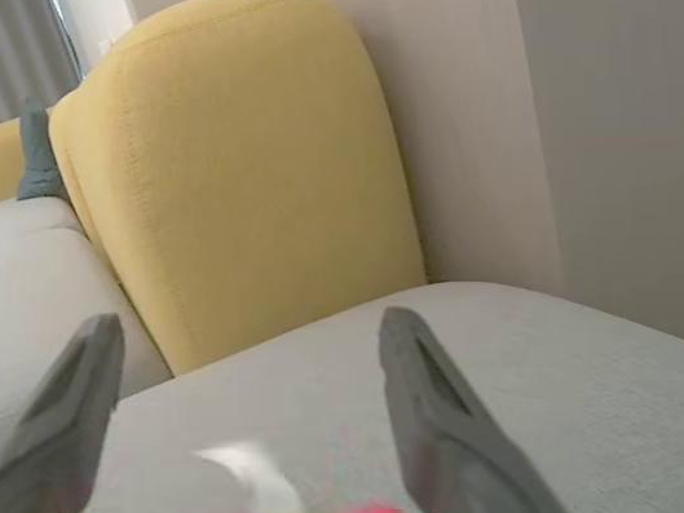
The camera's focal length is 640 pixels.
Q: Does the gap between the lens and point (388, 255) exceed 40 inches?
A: no
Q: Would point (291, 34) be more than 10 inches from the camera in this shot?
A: yes
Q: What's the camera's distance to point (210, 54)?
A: Around 23.9 inches.
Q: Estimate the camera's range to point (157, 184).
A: About 23.9 inches.
